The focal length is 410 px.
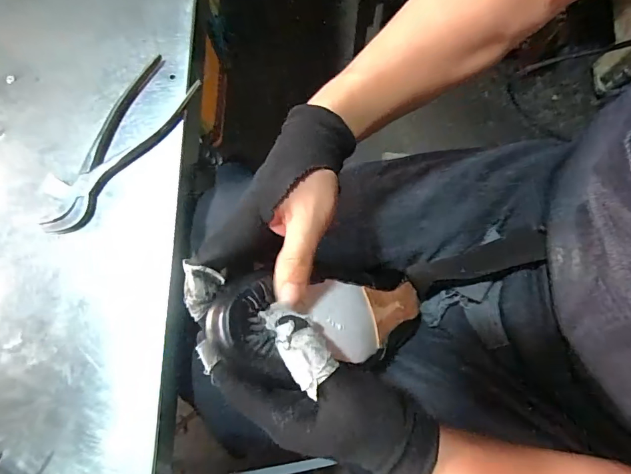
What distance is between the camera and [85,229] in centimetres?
38.1

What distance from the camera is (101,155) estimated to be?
0.39m

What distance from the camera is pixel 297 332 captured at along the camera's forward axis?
25.7cm

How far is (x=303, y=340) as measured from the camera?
255mm

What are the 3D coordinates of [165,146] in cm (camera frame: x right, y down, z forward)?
(-14.6, -8.8, 40.3)

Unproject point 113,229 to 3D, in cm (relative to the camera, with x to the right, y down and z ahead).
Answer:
(-18.8, -0.7, 38.6)

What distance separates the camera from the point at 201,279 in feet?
0.89

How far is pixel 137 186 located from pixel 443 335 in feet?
1.10

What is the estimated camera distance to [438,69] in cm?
30.2

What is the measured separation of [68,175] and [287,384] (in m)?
0.29

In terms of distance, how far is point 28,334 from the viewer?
366 mm

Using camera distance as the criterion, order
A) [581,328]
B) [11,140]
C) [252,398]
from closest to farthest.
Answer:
[252,398]
[581,328]
[11,140]

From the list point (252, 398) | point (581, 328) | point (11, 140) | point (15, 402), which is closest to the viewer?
point (252, 398)

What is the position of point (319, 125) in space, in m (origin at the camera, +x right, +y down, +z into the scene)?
(0.002, -0.076, 0.282)

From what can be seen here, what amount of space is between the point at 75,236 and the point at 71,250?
13mm

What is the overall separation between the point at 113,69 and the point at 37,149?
4.22 inches

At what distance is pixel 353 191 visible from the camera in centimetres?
39.9

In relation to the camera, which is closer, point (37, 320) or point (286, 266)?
point (286, 266)

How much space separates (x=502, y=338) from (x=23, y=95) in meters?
0.53

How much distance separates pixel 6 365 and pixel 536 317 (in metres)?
0.48

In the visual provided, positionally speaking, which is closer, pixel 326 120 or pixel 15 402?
pixel 326 120

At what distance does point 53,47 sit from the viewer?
42.5 cm

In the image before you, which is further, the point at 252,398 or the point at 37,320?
the point at 37,320
